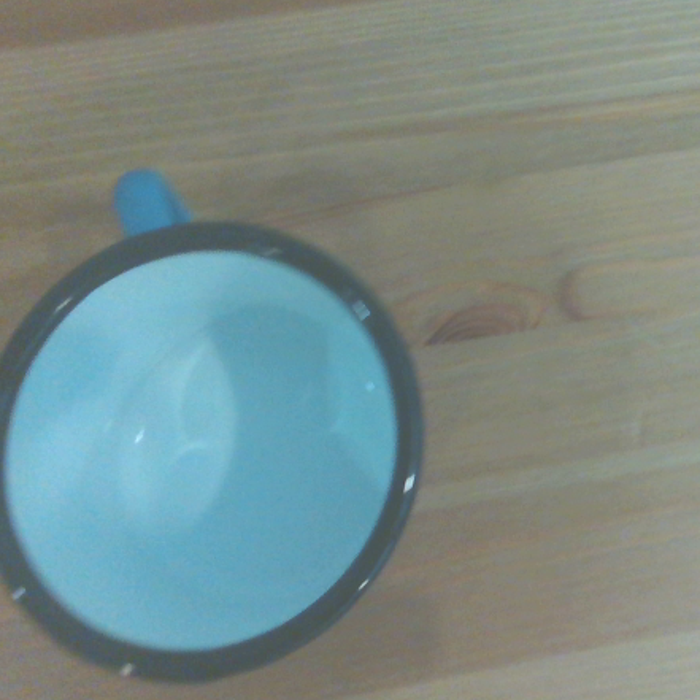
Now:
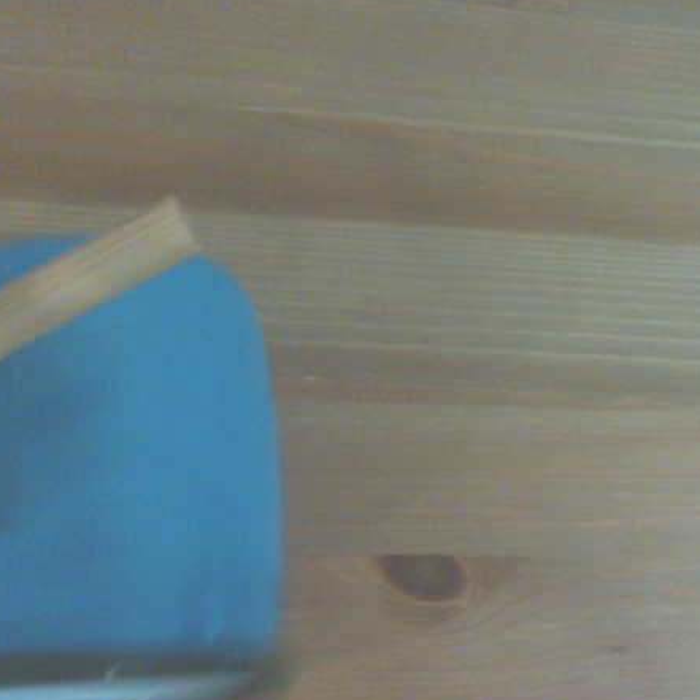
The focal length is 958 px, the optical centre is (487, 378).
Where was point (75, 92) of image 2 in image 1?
out of view
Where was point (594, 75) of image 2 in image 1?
out of view
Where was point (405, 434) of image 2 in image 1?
out of view
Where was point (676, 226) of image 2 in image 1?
[61, 22]
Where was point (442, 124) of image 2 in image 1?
out of view
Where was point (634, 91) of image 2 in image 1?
out of view
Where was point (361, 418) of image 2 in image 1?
out of view
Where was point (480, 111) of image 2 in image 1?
out of view
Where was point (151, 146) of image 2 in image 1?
out of view
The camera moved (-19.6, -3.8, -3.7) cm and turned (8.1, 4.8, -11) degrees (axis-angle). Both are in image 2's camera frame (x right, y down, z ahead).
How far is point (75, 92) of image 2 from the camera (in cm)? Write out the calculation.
Same point in image 1: out of view, so can't triangulate
Depth by eye ≈ 29.7 cm
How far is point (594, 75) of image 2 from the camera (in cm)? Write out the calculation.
Same point in image 1: out of view, so can't triangulate
Depth by eye ≈ 33.5 cm
